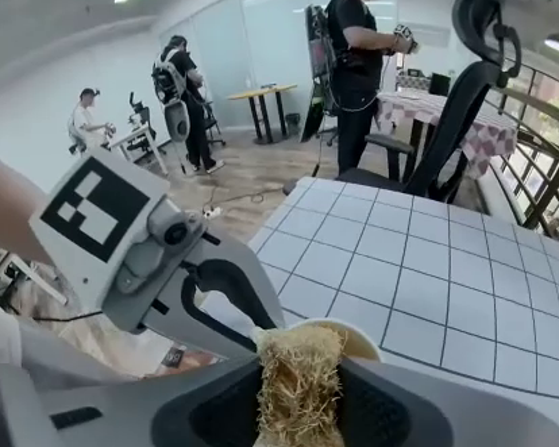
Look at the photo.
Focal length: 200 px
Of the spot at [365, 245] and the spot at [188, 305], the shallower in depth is the spot at [188, 305].
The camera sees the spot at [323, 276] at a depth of 0.263 meters.
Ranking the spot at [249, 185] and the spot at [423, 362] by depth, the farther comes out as the spot at [249, 185].
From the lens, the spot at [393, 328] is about 0.187 meters away.
